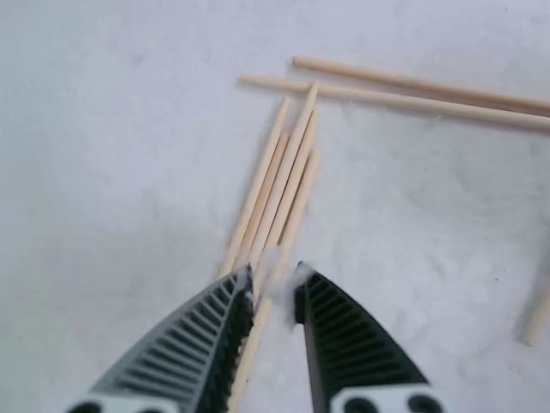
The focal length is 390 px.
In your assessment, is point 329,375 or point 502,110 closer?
point 329,375

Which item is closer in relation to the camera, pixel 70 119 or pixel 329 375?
pixel 329 375

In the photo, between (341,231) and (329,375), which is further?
(341,231)

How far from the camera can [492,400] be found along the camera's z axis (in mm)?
180

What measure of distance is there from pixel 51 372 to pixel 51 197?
9.0 cm

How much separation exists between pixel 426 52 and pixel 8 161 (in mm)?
230

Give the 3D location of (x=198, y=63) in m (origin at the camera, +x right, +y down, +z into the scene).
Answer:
(-0.041, -0.078, 0.209)

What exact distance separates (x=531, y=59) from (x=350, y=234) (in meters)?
0.13

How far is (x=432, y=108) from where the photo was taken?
19.5 cm

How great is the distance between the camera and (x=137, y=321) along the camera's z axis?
197mm

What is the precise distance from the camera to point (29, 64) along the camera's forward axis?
21.8cm

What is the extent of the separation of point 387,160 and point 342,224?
0.129 feet

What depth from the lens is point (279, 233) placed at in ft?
0.64

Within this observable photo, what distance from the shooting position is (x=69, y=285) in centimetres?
20.2

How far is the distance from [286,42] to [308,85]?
0.03m

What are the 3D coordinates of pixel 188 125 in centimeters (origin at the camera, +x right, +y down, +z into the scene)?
(-4.6, -4.4, 20.6)

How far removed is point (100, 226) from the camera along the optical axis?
0.670ft

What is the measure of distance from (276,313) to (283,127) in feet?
0.31

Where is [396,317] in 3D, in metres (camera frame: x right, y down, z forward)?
(0.058, 0.053, 0.187)

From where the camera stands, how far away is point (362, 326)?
98mm

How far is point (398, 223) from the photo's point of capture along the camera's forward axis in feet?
0.63
